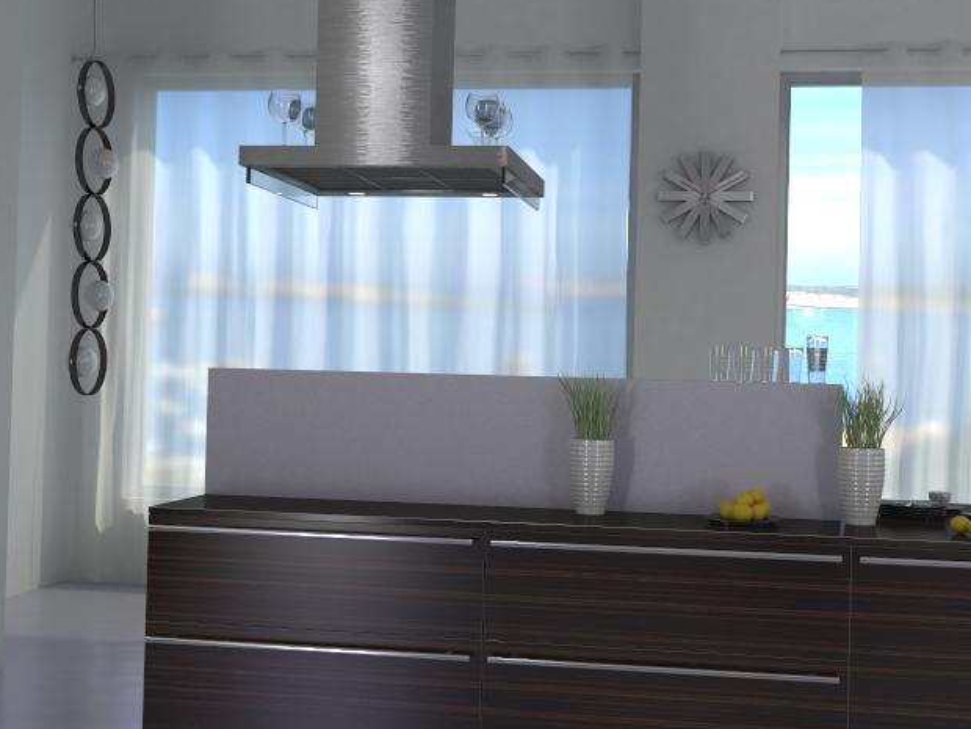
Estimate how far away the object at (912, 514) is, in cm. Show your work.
Opposite edges: (879, 513), (945, 513)
Physical span ≈ 22.8 cm
Span in the image = 945 − 879 = 66 px
Focal length ≈ 1390 px
Depth = focal length × physical span ÷ span in the image = 1390 × 22.8 ÷ 66 = 480.2 cm
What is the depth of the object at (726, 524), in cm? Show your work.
Opposite edges: (706, 518), (778, 522)
Physical span ≈ 23.1 cm
Span in the image = √((778 − 706)² + (522 − 518)²) = 72 px
Depth = focal length × physical span ÷ span in the image = 1390 × 23.1 ÷ 72 = 446.0 cm
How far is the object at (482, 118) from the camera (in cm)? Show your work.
Opposite edges: (486, 93), (486, 145)
Physical span ≈ 18.7 cm
Span in the image = 145 − 93 = 52 px
Depth = focal length × physical span ÷ span in the image = 1390 × 18.7 ÷ 52 = 499.9 cm
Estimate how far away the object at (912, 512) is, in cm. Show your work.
Opposite edges: (878, 512), (945, 512)
Physical span ≈ 23.0 cm
Span in the image = 945 − 878 = 67 px
Depth = focal length × physical span ÷ span in the image = 1390 × 23.0 ÷ 67 = 477.2 cm
